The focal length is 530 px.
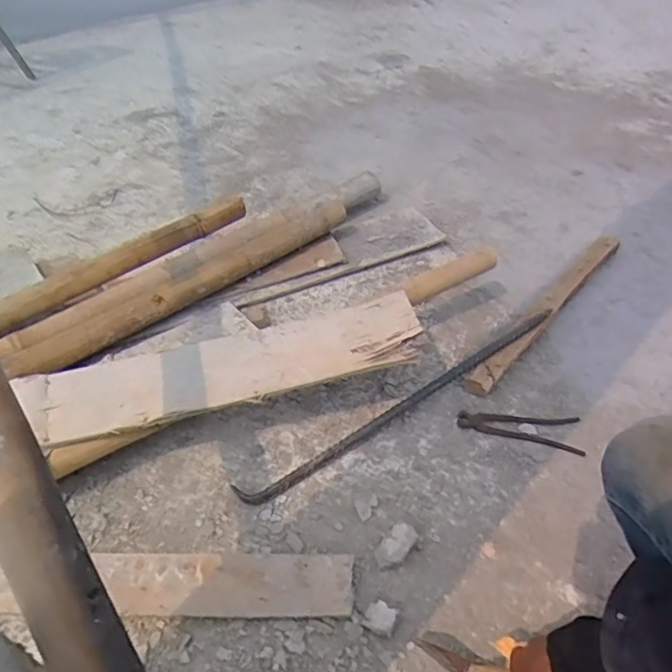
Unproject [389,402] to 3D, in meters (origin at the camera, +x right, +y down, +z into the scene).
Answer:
(0.101, 0.126, 1.016)

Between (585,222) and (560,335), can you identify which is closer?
(560,335)

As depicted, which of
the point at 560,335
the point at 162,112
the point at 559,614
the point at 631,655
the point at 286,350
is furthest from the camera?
the point at 162,112

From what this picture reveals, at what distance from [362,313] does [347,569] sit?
17.21 inches

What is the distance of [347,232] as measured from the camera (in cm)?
140.2

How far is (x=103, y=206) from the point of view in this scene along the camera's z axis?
5.253ft

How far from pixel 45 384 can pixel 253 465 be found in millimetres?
392

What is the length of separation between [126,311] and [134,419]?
0.338m

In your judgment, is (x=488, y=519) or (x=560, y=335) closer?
(x=488, y=519)

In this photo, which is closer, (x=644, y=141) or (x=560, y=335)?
(x=560, y=335)

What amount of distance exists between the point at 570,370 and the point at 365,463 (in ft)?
1.495

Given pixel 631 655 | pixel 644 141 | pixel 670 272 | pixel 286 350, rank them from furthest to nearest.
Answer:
pixel 644 141
pixel 670 272
pixel 286 350
pixel 631 655

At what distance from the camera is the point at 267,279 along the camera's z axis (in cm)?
125.5

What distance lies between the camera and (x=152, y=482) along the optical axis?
924 millimetres

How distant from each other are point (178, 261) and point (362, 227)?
1.599ft

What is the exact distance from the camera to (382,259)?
4.291ft

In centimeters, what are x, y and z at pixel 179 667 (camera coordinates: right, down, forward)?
(-20.8, 44.2, 71.2)

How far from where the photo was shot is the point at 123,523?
2.867ft

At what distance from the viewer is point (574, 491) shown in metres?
0.862

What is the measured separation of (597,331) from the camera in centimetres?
112.0

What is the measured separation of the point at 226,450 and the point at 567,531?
1.893 ft

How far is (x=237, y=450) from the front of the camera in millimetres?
960

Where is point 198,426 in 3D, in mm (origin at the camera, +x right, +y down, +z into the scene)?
(-258, 170, 1004)
